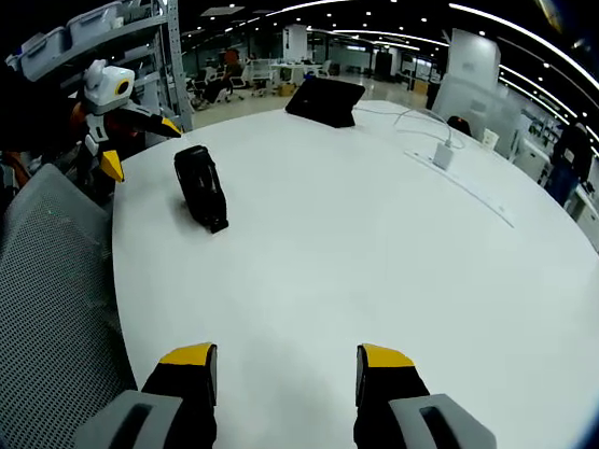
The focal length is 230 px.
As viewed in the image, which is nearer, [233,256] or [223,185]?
[233,256]

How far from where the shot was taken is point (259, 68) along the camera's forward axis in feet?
12.167

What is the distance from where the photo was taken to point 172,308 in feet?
0.592

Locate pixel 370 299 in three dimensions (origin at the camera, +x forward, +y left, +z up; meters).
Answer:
(0.193, -0.065, -0.068)

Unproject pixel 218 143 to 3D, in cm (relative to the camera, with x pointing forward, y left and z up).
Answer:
(44.4, 17.1, 17.4)

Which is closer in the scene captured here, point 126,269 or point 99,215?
point 126,269

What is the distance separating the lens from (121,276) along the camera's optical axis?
20.0 cm

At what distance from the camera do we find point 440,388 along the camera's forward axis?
0.126m

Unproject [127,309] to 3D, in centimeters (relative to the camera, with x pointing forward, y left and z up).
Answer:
(17.2, 17.4, -8.6)

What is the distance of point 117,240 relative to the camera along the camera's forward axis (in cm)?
24.0

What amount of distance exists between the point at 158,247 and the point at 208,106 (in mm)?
4279

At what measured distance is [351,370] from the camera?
5.79 inches

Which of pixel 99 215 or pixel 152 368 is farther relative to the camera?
pixel 99 215

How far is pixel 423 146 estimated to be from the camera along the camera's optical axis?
1.493 ft

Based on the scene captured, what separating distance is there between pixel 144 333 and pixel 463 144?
796 mm

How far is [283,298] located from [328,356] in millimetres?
65

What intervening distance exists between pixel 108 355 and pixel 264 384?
169 millimetres

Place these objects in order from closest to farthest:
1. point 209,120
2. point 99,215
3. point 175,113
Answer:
1. point 99,215
2. point 175,113
3. point 209,120

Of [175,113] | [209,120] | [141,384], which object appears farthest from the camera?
[209,120]

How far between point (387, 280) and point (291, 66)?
444.6 cm

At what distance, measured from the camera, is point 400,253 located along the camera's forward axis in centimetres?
23.3

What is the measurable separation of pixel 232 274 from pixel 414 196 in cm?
27.2

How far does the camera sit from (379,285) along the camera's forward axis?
20.4cm
